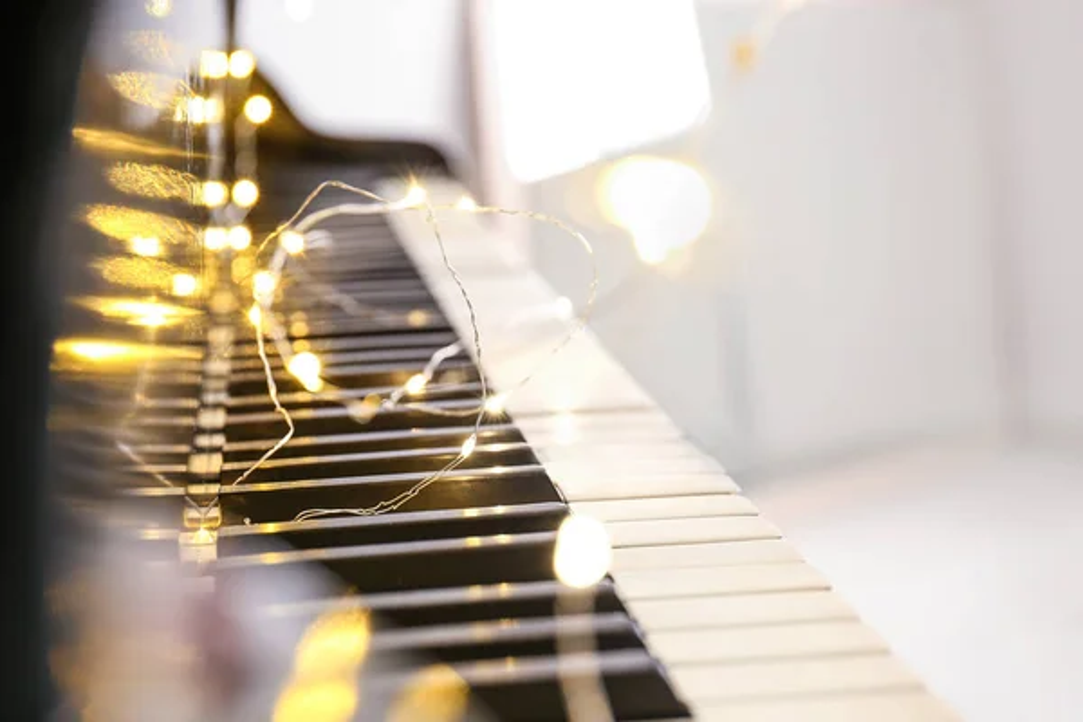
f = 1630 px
Out of the spot at (697, 526) and the light string draped over keys located at (435, 358), which one is the farther away?
The light string draped over keys located at (435, 358).

Out of the spot at (11, 479) and the spot at (694, 600), which one is the farther away?
The spot at (694, 600).

Checking: how far is the white piano key located at (789, 677) from my camera right now?
Approximately 32.4 cm.

how far between the light string draped over keys located at (435, 358) and the white piano key located at (789, 677)
Approximately 21.4 cm.

Estimate how far from the lens the spot at (813, 592) is.
Approximately 35.5 cm.

Can you estimate how far the spot at (813, 592) is from the spot at (11, 479)?
Approximately 17.7 cm.

